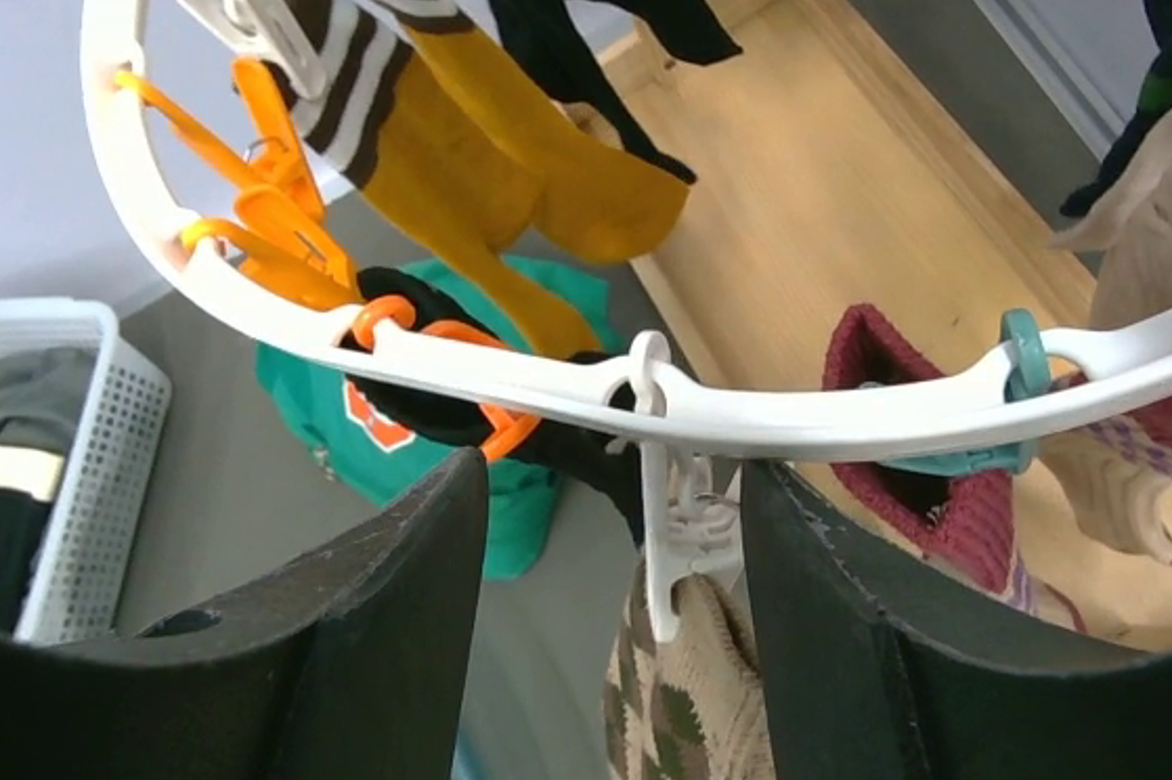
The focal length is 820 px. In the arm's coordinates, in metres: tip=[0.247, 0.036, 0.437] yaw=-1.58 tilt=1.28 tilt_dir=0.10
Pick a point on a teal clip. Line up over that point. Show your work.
Teal clip: at (1032, 378)
Where the gripper would land: (834, 627)
Offset right in the image ≈ 0.070 m
Offset up in the image ≈ 0.005 m
Image right, in the arm's axes = (cos(yaw), sin(yaw)) = (cos(-1.58), sin(-1.58)) = (-0.009, -1.000)
Image up, in the arm's axes = (-sin(yaw), cos(yaw)) = (1.000, -0.009)
Move = offset right * image right + offset up * image up = 0.070 * (-0.009, -1.000) + 0.005 * (1.000, -0.009) = (0.004, -0.070) m
New position = tip + move = (0.247, 0.036) + (0.004, -0.070) = (0.251, -0.034) m
Distance to move = sqrt(0.004^2 + (-0.070)^2) = 0.070 m
Lined up before moving (within 0.02 m)? 0.070 >= 0.02, so no
